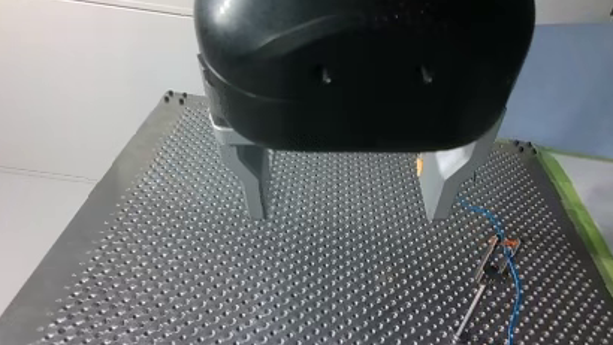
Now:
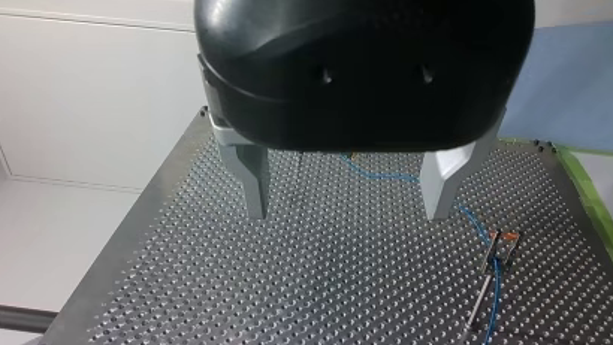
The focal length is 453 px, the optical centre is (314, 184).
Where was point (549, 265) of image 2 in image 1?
[535, 271]
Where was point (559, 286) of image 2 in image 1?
[547, 293]
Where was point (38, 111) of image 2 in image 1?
out of view
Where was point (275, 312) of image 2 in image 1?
[248, 323]
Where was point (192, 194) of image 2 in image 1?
[154, 187]
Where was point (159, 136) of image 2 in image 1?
[118, 123]
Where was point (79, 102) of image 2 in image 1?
[31, 82]
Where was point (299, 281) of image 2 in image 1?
[275, 287]
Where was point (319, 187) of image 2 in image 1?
[295, 183]
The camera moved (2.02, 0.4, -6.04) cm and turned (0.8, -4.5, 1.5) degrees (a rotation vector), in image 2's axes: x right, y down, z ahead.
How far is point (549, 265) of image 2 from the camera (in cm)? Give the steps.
Match in image 1: (535, 271)
Lens distortion: small
Without the rotation = (535, 271) rotated by (-0.8, 4.5, -1.5) degrees = (584, 275)
Disparity in x = 584 - 549 = 35 px
Pixels from centre = 584 - 314 = 270 px
Depth = (focal length * move right - pixels from centre * move ahead) / disparity = (453 * 2.02 - 270 * (-6.04)) / 35 = (915.06 - (-1630.8)) / 35 = 2545.86 / 35 = 72.7 cm
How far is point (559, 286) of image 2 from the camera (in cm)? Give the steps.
Match in image 1: (547, 293)
Lens distortion: small
Without the rotation = (547, 293) rotated by (-0.8, 4.5, -1.5) degrees = (598, 298)
Disparity in x = 598 - 559 = 39 px
Pixels from centre = 598 - 314 = 284 px
Depth = (focal length * move right - pixels from centre * move ahead) / disparity = (453 * 2.02 - 284 * (-6.04)) / 39 = (915.06 - (-1715.36)) / 39 = 2630.42 / 39 = 67.4 cm
